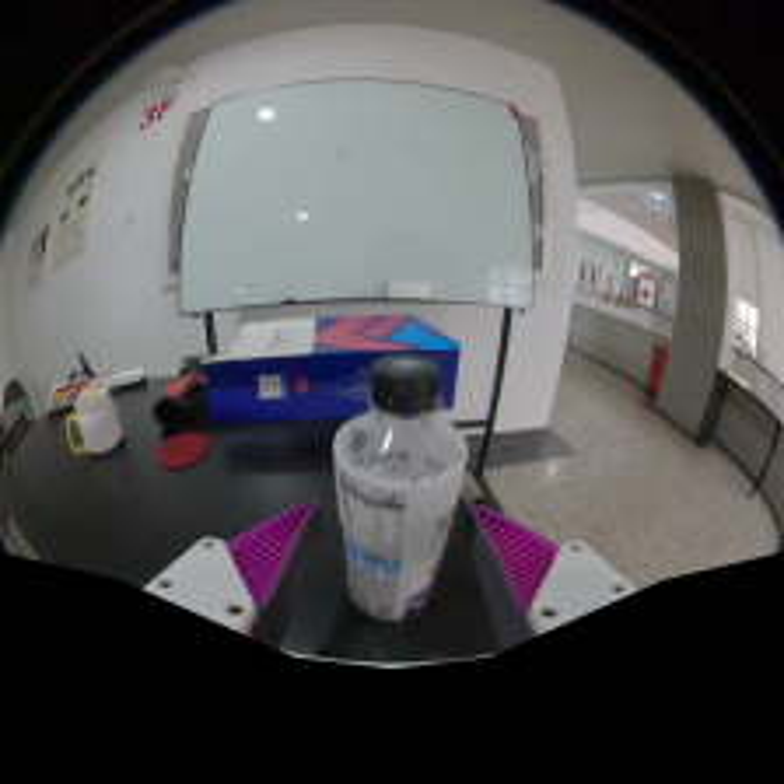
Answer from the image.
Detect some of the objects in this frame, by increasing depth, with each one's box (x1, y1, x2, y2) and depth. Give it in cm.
1. clear plastic bottle: [332, 354, 469, 620]; 12.9 cm
2. red round coaster: [158, 430, 210, 469]; 35.9 cm
3. blue cardboard box: [203, 315, 458, 424]; 44.4 cm
4. glass whiteboard: [178, 80, 532, 312]; 78.4 cm

